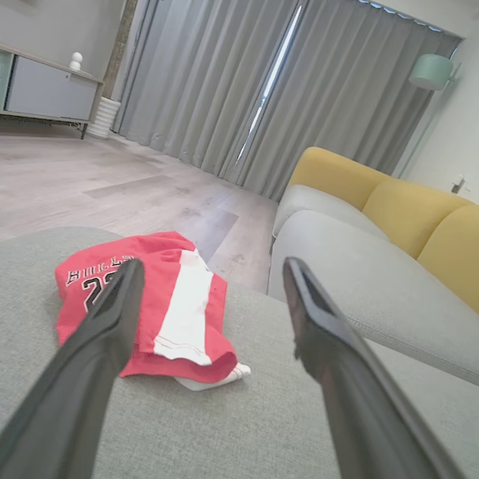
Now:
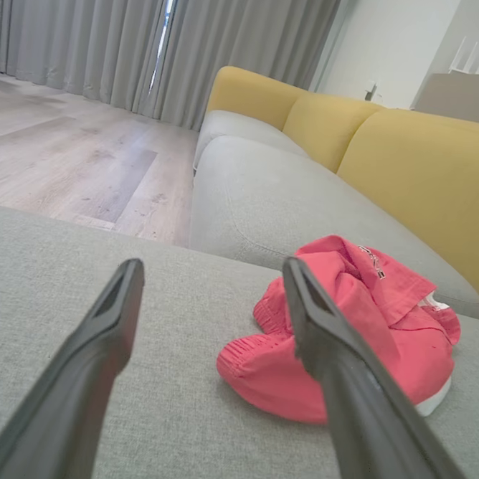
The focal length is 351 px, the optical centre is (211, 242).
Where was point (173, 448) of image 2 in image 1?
[300, 434]
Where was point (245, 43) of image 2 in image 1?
[333, 128]
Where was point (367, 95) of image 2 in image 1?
[454, 188]
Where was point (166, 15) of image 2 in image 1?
[263, 98]
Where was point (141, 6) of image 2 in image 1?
[242, 89]
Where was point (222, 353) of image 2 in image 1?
hidden
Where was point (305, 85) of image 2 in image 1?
[389, 171]
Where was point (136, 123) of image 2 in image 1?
[222, 188]
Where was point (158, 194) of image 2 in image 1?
[238, 255]
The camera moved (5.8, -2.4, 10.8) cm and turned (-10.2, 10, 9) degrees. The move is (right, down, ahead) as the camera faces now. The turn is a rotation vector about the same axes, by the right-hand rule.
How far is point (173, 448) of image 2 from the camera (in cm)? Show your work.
Same point in image 1: (300, 434)
Lens distortion: small
Without the rotation = (300, 434) rotated by (10.2, -10, -9) degrees = (254, 345)
Parallax in y = 345 - 448 = -103 px
Pixels from centre = 345 - 242 = 103 px
Depth = (focal length × move down - pixels from centre × move ahead) / parallax = (351 × (-2.4) - 103 × 10.8) / (-103) = (-842.4 - 1112.4) / (-103) = -1954.8 / (-103) = 19.0 cm
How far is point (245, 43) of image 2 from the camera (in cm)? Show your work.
Same point in image 1: (333, 128)
Lens distortion: small
Without the rotation = (333, 128) rotated by (10.2, -10, -9) degrees = (250, 46)
Parallax in x = 250 - 245 = 5 px, too small to triangulate
Estimated depth ≈ 328.1 cm
